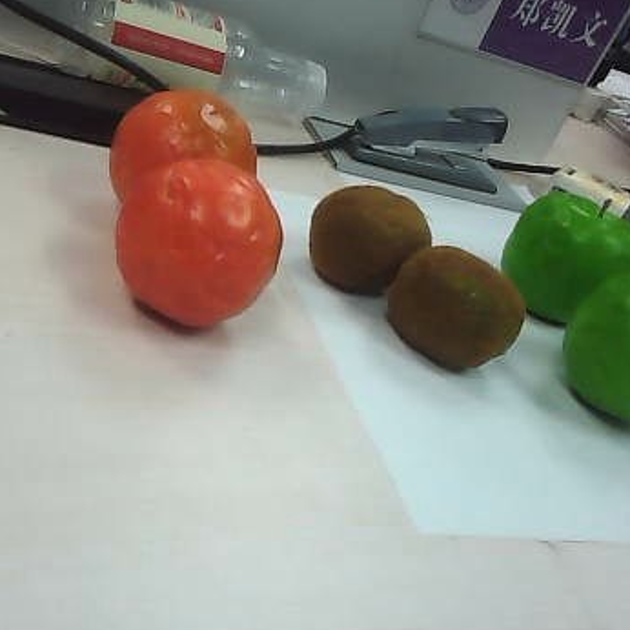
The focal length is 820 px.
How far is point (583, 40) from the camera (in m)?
0.703
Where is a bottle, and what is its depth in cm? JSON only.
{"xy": [192, 48], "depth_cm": 57.7}
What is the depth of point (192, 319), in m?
0.375
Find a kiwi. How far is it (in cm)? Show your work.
Position in the image: (456, 308)
Edge pixels: (400, 271), (510, 345)
Size in pixels = √((510 − 400)² + (345 − 271)²) = 133 px
Physical size ≈ 6.8 cm
Distance = focal length × physical size / size in pixels = 820 × 6.8 / 133 = 41.9 cm
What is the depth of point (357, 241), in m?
0.456
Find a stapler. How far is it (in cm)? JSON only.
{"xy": [419, 148], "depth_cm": 65.2}
